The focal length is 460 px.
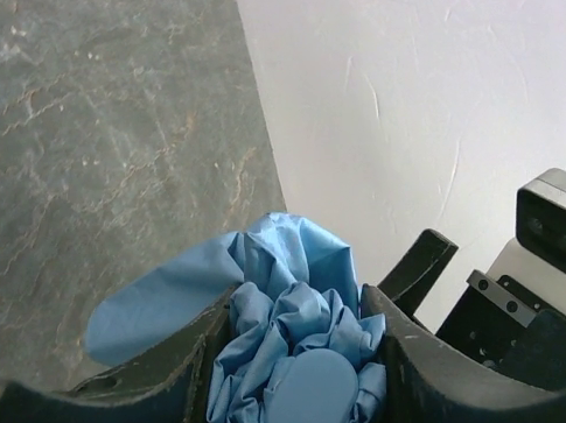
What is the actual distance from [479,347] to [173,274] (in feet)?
0.54

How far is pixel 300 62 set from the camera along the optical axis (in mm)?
704

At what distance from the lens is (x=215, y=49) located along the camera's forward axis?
0.54 meters

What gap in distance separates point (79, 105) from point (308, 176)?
1.552 feet

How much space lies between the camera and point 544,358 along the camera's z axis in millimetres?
192

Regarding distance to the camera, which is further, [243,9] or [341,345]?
[243,9]

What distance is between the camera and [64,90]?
278 mm

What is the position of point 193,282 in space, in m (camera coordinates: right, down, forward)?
(-0.030, 0.024, 0.152)

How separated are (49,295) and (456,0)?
64.9 cm

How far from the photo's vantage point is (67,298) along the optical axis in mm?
243

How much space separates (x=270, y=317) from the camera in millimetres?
108

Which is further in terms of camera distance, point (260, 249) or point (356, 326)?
point (260, 249)

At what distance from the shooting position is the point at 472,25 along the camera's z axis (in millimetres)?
649

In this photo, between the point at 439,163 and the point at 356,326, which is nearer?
the point at 356,326

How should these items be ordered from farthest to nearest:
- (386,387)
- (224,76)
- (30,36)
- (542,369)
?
(224,76)
(30,36)
(542,369)
(386,387)

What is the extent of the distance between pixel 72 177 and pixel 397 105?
1.745 ft

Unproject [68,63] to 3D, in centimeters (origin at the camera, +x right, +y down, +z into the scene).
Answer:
(-12.8, -8.8, 28.5)

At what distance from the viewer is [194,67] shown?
0.47 metres

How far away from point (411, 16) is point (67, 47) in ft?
1.72

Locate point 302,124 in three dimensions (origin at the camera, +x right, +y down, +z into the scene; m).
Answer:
(0.032, -0.135, 0.719)

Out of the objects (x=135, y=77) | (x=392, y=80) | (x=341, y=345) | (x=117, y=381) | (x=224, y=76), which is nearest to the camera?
(x=117, y=381)

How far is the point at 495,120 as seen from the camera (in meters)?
0.66

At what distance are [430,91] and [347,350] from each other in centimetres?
65.2
